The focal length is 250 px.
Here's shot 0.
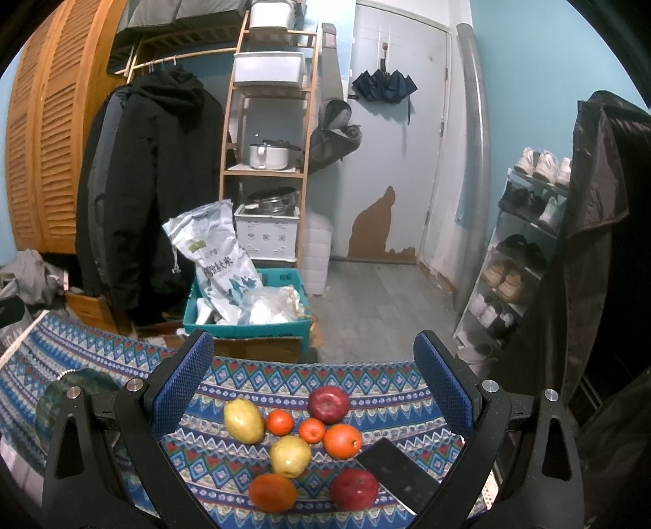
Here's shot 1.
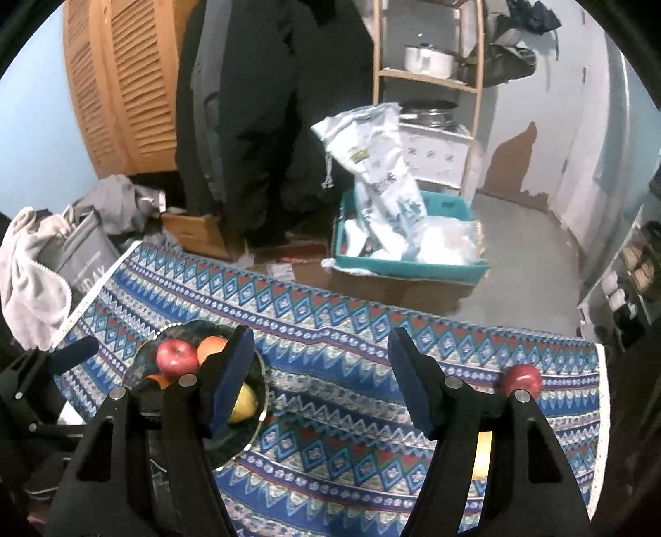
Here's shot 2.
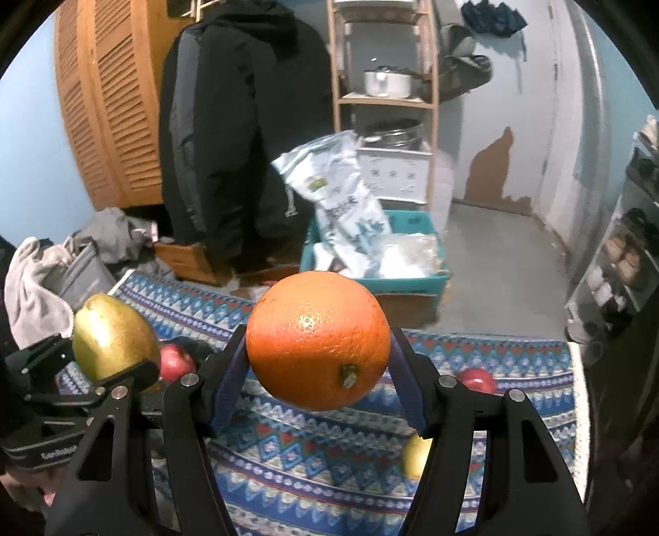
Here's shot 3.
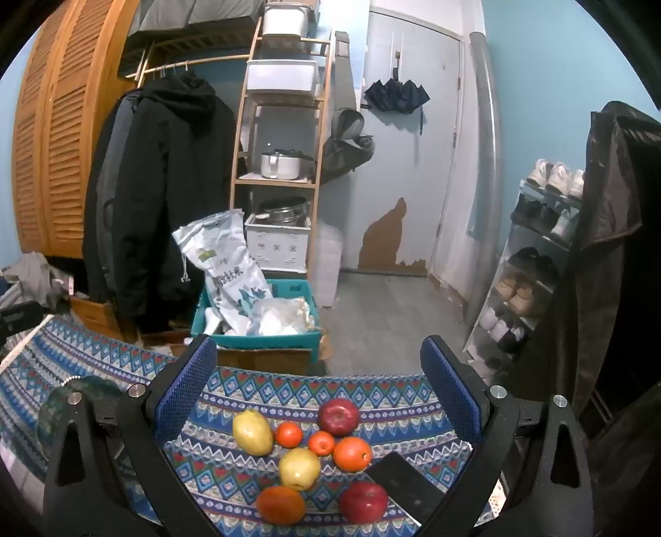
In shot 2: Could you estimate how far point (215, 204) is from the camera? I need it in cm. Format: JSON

{"estimate_cm": 59.7}

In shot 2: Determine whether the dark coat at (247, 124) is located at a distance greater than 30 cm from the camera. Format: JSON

{"estimate": true}

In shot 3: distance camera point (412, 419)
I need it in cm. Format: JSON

{"estimate_cm": 41.0}

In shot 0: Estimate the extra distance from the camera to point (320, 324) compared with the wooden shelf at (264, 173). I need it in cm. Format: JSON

{"estimate_cm": 39.5}

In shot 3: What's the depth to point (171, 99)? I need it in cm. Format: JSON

{"estimate_cm": 55.7}

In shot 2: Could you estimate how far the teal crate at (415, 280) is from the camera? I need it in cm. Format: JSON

{"estimate_cm": 53.7}

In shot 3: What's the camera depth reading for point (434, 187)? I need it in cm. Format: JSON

{"estimate_cm": 161.1}

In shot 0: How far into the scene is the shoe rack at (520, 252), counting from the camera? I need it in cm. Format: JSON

{"estimate_cm": 77.1}

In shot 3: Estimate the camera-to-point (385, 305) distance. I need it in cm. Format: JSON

{"estimate_cm": 148.1}

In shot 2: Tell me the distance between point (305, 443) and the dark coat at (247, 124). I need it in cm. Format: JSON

{"estimate_cm": 64.8}

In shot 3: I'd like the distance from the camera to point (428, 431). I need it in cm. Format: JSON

{"estimate_cm": 37.7}

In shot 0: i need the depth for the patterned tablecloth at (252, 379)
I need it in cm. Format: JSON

{"estimate_cm": 44.1}

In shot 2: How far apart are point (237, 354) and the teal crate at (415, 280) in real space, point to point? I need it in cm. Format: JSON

{"estimate_cm": 51.1}

